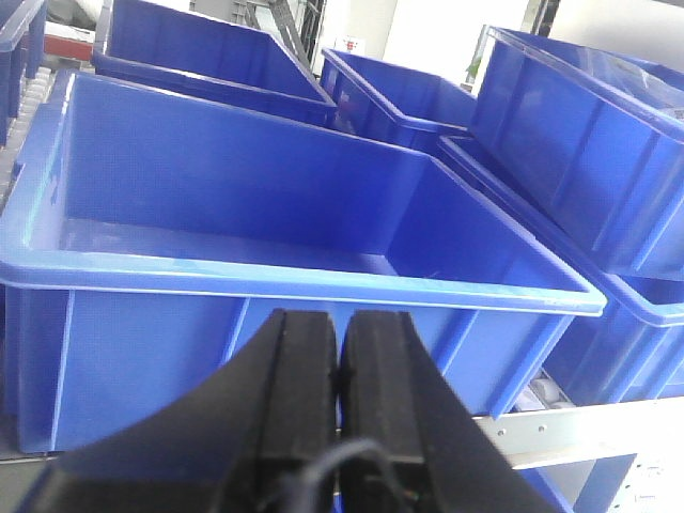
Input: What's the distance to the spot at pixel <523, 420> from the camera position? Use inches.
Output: 21.6 in
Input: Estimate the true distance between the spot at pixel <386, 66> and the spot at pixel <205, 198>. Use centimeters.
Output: 66.4 cm
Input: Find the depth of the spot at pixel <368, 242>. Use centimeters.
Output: 73.6 cm
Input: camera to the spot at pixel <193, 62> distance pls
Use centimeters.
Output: 104.1 cm
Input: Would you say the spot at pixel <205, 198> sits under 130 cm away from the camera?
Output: yep
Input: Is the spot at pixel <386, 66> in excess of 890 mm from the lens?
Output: yep
